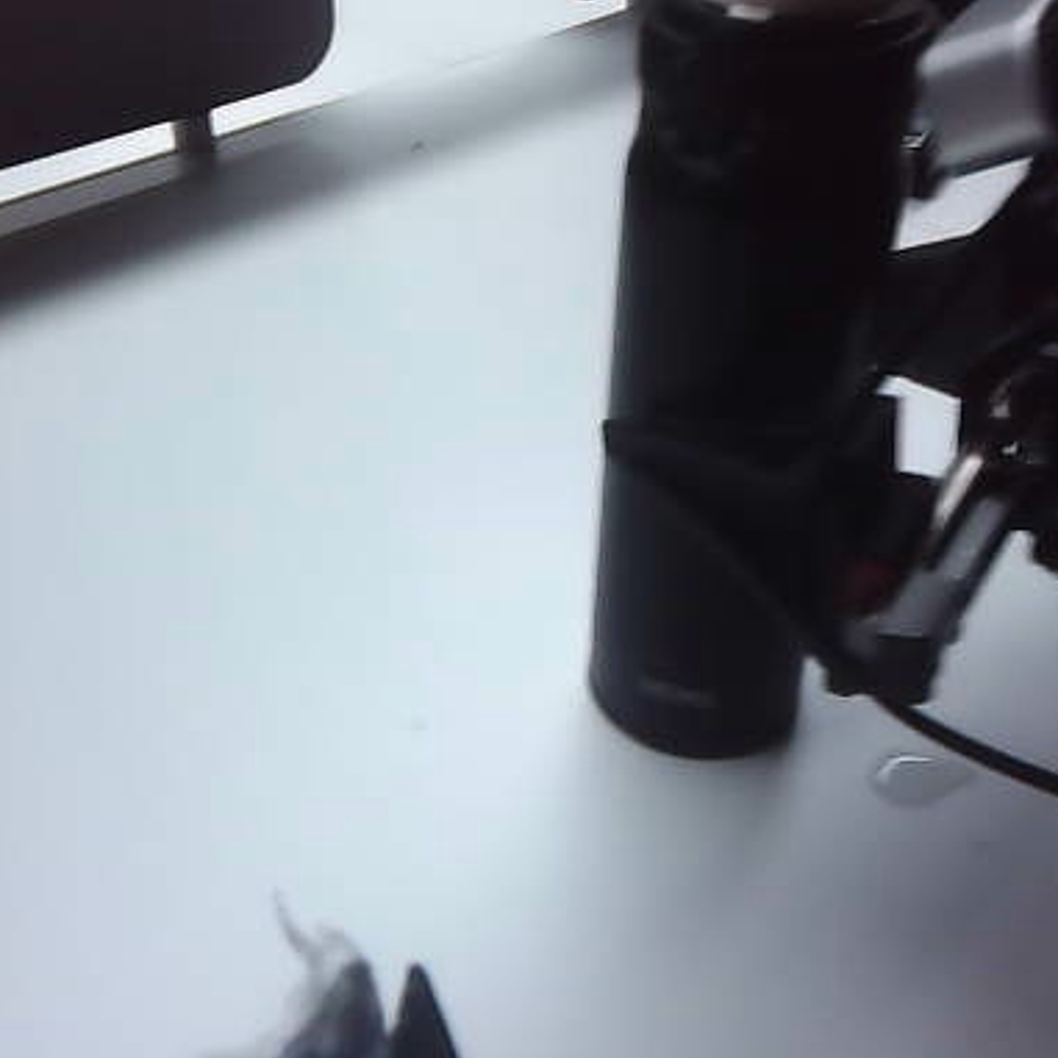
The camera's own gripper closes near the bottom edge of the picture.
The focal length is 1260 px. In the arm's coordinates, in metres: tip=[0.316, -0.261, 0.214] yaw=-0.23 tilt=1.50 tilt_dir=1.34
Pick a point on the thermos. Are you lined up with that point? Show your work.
Thermos: at (728, 373)
Where the gripper would land if it went straight down: below the image
Error right in the image ≈ 0.058 m
Error up in the image ≈ 0.205 m
Image right, in the arm's axes = (cos(yaw), sin(yaw)) = (cos(-0.23), sin(-0.23)) = (0.974, -0.228)
Image up, in the arm's axes = (-sin(yaw), cos(yaw)) = (0.228, 0.974)
Move = error right × image right + error up × image up = 0.058 × (0.974, -0.228) + 0.205 × (0.228, 0.974) = (0.103, 0.186) m
Target = tip + move = (0.316, -0.261) + (0.103, 0.186) = (0.419, -0.075) m
Distance to move = √(0.103² + 0.186²) = 0.213 m
Lined up (within 0.02 m)? 0.213 ≥ 0.02, so no
